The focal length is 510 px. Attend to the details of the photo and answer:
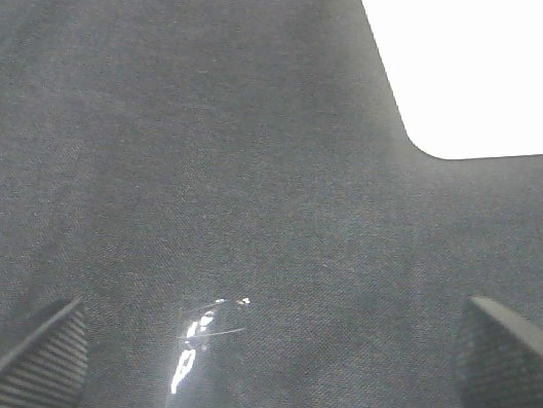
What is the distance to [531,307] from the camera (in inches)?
14.12

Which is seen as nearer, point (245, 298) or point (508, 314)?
point (508, 314)

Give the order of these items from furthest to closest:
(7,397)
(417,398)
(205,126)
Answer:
(205,126)
(417,398)
(7,397)

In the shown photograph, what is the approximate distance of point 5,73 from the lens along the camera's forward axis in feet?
1.49

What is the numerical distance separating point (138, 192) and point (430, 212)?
0.739ft

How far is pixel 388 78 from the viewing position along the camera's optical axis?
474mm

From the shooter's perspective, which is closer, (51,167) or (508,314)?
(508,314)

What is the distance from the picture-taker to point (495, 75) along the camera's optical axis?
0.48 meters

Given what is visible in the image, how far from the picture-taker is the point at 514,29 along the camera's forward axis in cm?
52.0

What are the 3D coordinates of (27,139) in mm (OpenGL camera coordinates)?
(-196, 52, -415)

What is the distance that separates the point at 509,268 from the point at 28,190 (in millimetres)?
359

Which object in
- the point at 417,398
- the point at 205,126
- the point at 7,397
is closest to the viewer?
the point at 7,397

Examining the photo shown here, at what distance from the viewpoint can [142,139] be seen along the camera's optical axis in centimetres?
42.1

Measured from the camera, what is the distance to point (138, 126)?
0.43m

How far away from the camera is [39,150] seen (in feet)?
1.34

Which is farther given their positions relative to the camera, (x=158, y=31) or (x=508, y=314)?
(x=158, y=31)

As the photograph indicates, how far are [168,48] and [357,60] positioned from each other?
0.583 feet

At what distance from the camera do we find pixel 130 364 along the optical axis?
1.064ft

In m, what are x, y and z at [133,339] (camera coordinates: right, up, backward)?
(-0.089, -0.087, -0.333)

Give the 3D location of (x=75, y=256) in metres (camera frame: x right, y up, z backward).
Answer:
(-0.137, -0.037, -0.362)

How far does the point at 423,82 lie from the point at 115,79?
27.8 cm

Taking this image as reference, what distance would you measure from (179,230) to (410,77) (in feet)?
0.85

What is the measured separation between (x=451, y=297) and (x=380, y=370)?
0.247ft
